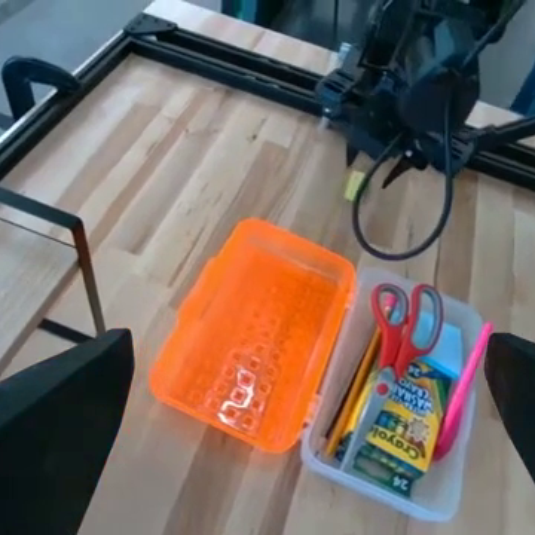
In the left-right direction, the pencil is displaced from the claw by seventy-nine millimetres to the right.
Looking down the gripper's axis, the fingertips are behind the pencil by three hundred twelve millimetres.
